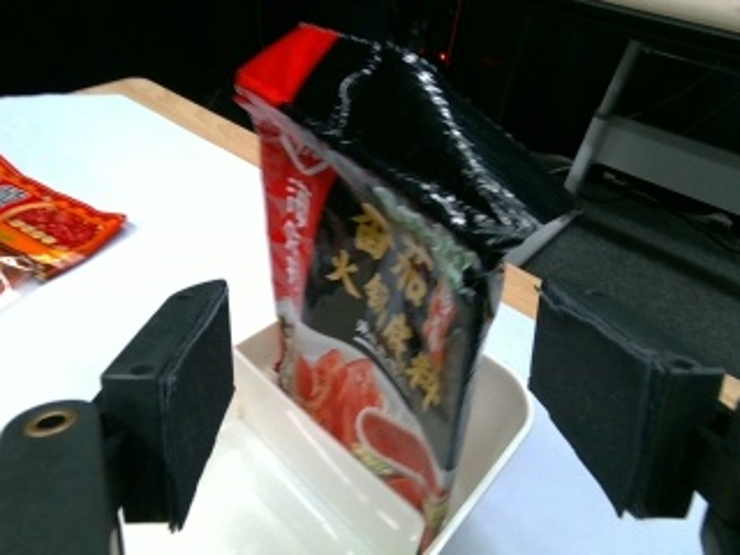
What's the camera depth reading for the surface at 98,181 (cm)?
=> 45.3cm
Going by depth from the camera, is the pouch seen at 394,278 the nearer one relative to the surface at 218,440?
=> Yes
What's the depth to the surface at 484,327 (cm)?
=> 12.1cm
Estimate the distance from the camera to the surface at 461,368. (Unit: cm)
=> 13.2cm
